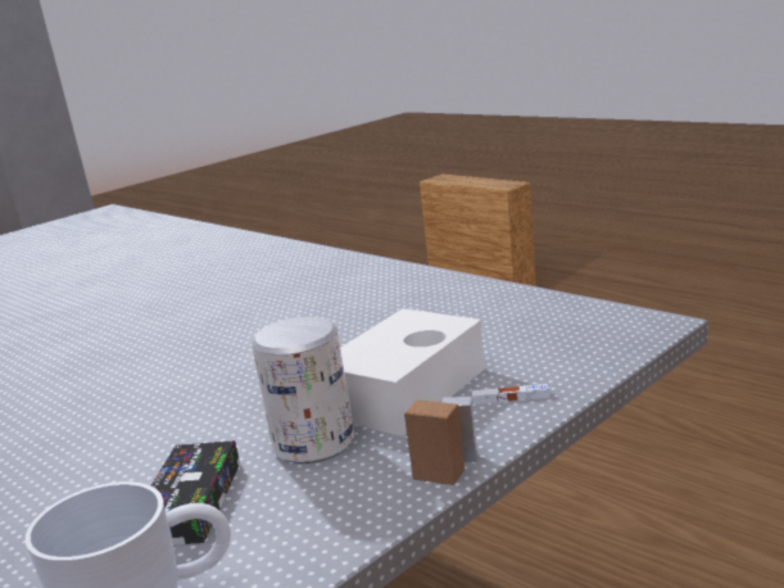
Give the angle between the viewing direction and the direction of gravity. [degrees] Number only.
70
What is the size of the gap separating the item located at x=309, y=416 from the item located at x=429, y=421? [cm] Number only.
7.6
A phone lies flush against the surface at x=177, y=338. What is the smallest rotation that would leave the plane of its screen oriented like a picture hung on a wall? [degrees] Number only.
90
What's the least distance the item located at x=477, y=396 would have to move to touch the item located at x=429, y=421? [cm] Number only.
11.0
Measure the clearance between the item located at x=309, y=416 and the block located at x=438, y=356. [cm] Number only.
0.6
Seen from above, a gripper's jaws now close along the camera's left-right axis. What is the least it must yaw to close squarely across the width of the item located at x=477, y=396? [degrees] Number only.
85
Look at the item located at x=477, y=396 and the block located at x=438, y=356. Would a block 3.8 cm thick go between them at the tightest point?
nope
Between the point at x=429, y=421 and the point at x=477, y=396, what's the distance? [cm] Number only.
14.5
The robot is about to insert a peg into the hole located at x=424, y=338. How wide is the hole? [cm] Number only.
4.2
